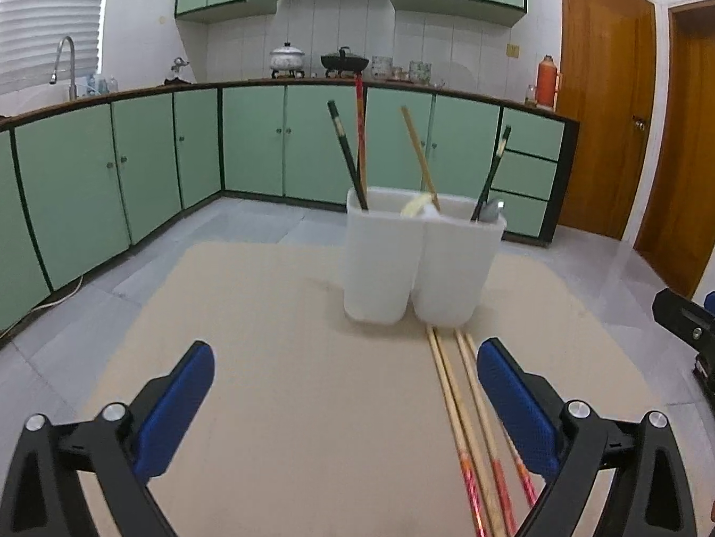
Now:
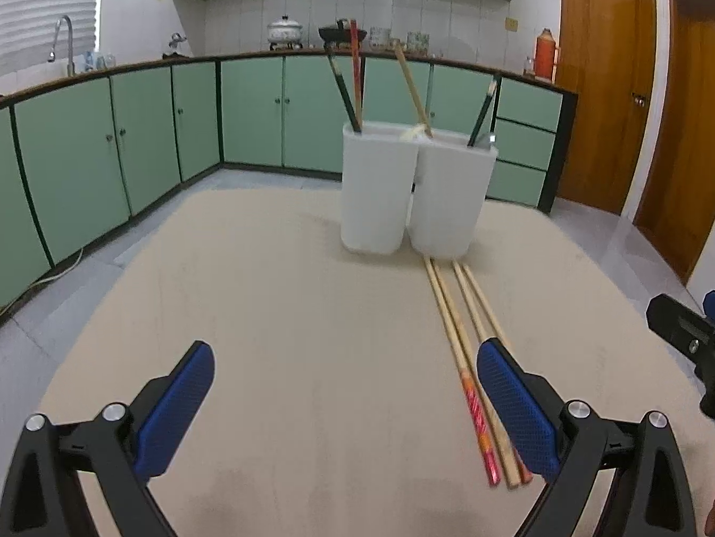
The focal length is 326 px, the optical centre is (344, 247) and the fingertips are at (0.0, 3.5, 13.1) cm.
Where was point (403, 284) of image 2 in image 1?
[405, 359]
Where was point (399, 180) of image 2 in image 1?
[404, 256]
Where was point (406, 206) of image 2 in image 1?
[410, 279]
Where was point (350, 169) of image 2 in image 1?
[356, 243]
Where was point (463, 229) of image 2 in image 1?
[466, 301]
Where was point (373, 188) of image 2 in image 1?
[377, 262]
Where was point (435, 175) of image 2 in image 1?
[440, 249]
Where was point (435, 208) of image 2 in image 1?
[440, 280]
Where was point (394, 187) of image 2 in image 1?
[399, 263]
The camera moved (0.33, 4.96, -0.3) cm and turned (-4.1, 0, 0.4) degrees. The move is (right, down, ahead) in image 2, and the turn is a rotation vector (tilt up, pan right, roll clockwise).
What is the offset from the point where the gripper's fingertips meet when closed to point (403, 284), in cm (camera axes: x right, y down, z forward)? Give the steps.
Match in image 1: (405, 359)
Lens distortion: too large to triangulate
Depth ≈ 30.5 cm
Right of the camera ≈ 5.6 cm
Down from the camera ≈ 3.6 cm
Offset = (right, down, depth) − fingertips = (5.6, 3.6, 30.5) − (0.0, 3.5, 13.1) = (5.6, 0.1, 17.4) cm
Between the fingers? no
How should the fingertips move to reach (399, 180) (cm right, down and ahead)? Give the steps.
Match in image 1: (404, 256)
Lens distortion: small
With the camera's turn undone = (404, 256) rotated by (4.1, 0, -0.4) degrees = (404, 232)
Parallax in y = 232 − 180 = 52 px
Pixels from centre = 232 − 247 = -15 px
Depth = (focal length × move down − pixels from centre × move ahead) / parallax = (326 × 4.96 − (-15) × (-0.3)) / 52 = (1616.96 − 4.5) / 52 = 1612.46 / 52 = 31.0 cm
Right of the camera = (x − centre x) × depth / focal length = (399 − 344) × 31.0 / 326 = 5.2 cm
Down from the camera = (y − centre y) × depth / focal length = (180 − 247) × 31.0 / 326 = -6.4 cm
Offset = (right, down, depth) − fingertips = (5.2, -6.4, 31.0) − (0.0, 3.5, 13.1) = (5.2, -9.9, 17.9) cm
Between the fingers? no
